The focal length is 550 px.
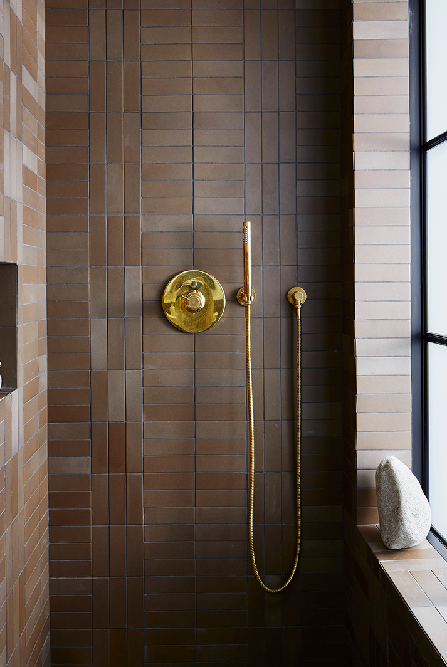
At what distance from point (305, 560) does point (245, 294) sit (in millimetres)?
913

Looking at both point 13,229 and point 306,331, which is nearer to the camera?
point 13,229

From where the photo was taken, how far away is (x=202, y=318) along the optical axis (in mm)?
1801

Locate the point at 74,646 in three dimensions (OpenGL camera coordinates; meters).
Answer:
(-0.50, -1.04, -1.84)

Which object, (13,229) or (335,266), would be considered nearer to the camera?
(13,229)

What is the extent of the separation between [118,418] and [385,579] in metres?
0.92

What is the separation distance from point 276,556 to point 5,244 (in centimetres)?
132

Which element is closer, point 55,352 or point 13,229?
point 13,229

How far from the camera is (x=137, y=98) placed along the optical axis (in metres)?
1.76

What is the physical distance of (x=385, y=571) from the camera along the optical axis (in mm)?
1461

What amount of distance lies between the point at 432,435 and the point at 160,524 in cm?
91

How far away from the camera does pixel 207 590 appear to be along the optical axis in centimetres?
186

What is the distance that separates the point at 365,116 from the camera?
5.44 ft

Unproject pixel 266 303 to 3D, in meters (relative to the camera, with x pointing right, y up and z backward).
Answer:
(0.14, 0.10, -1.83)

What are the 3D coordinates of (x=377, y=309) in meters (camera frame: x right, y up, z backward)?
(0.47, 0.07, -1.68)

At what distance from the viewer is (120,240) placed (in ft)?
5.86

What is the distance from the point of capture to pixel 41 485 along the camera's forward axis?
173 cm

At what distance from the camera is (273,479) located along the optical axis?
186 cm

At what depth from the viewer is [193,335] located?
182 cm

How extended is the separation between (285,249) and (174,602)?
4.05ft

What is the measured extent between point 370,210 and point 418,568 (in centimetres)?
100
